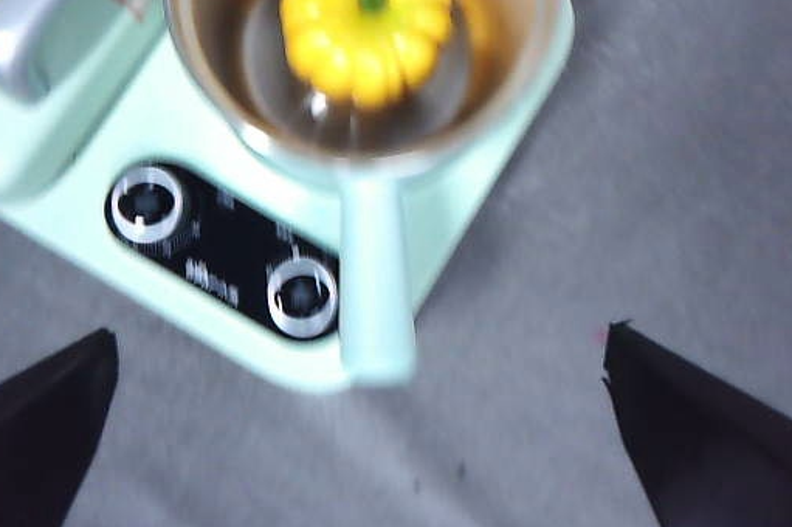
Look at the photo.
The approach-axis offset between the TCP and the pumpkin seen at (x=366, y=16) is 0.210 m.
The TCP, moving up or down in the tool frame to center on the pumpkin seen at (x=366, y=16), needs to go 0.029 m up.
